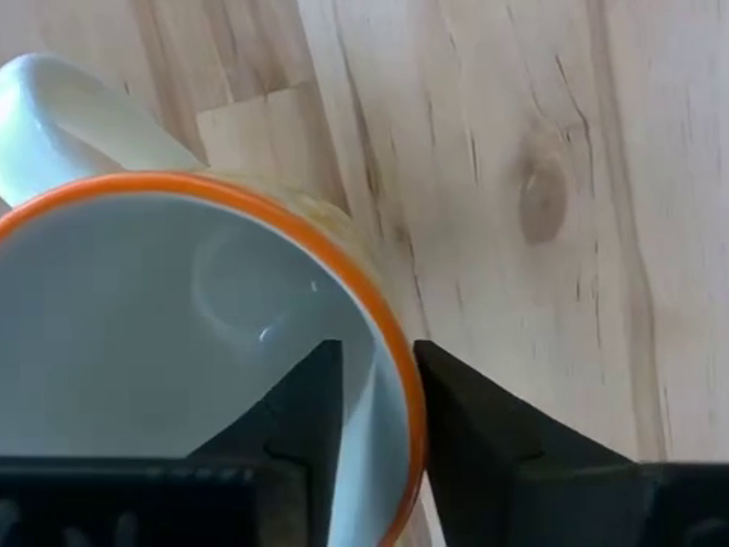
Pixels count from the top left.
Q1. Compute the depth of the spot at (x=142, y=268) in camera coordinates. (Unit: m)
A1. 0.124 m

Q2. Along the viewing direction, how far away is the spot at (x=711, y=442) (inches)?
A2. 7.7 in

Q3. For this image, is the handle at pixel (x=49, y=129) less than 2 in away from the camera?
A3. No

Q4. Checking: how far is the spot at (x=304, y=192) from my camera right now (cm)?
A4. 17.3 cm

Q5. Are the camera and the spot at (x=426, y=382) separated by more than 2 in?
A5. Yes

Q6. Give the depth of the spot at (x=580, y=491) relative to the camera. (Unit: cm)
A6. 4.6 cm

